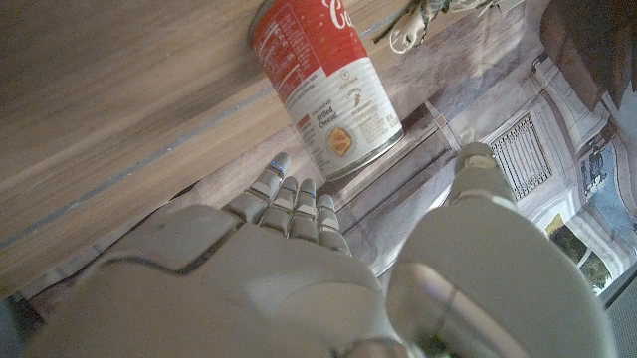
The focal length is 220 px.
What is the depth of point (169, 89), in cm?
14.2
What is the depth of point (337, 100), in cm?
12.8
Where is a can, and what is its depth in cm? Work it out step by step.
Position in the image: (304, 40)
Edges: (282, 100), (367, 55)
Apparent size = sqrt((367 - 282)^2 + (100 - 55)^2) = 96 px
Physical size ≈ 5.8 cm
Depth = focal length * physical size / apparent size = 220 * 5.8 / 96 = 13.3 cm
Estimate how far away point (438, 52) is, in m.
0.567
